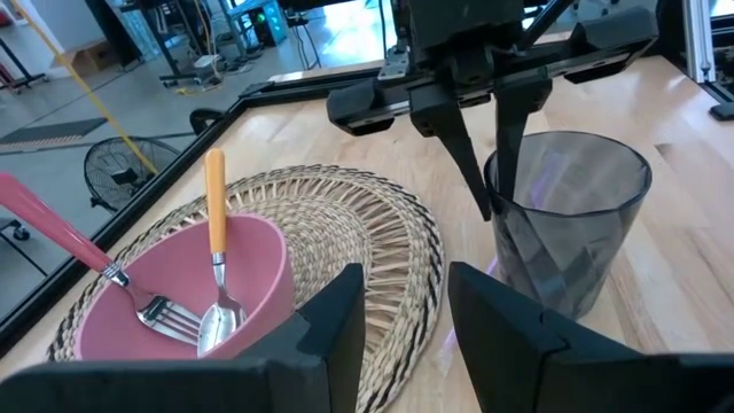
The along-axis distance from the fingertips to the orange-handled spoon near (216, 218) works out to 19.1 cm.
Distance from the fingertips to the red-handled fork near (69, 240): 28.0 cm.
Lining my fingers up with the orange-handled spoon near (216, 218) takes a sideways move of 13.9 cm to the left.
